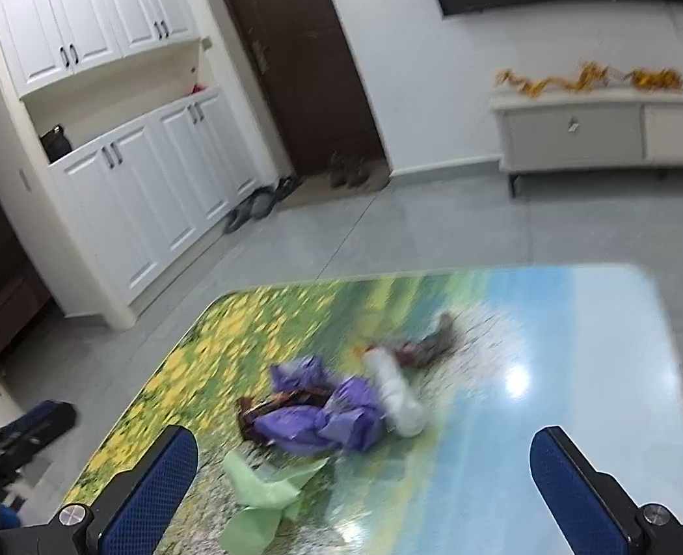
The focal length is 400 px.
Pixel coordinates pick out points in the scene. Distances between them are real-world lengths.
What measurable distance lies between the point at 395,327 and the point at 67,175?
1.905 metres

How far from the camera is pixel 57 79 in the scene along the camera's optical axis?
1475 millimetres

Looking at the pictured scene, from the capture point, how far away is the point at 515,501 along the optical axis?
0.205 metres

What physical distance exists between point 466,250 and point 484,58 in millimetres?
946

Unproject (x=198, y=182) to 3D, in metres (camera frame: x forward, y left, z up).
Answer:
(2.370, 0.898, 0.608)

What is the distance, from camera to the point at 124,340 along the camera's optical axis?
1.786m

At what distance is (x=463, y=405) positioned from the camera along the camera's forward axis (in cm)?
28.7

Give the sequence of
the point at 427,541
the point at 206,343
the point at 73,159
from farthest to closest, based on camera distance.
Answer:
the point at 73,159
the point at 206,343
the point at 427,541

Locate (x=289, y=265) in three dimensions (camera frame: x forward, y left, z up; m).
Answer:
(1.789, 0.231, 0.056)

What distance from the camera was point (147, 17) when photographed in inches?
76.39

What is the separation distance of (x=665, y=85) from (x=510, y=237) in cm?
106.2

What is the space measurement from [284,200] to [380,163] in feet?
2.263

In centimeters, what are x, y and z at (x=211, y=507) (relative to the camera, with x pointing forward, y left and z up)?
(28.2, 11.2, -18.9)

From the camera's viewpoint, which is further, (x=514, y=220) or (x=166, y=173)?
(x=166, y=173)

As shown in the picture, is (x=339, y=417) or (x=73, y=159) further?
(x=73, y=159)

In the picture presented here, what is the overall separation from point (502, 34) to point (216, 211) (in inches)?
76.79

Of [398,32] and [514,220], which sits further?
[398,32]

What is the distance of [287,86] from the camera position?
8.671ft

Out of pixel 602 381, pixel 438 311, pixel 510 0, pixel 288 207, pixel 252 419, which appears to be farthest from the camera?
pixel 288 207

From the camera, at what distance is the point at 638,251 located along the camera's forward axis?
1.041m

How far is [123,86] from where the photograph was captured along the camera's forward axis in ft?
6.710

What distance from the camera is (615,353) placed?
0.865 ft

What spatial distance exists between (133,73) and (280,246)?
1.582 metres
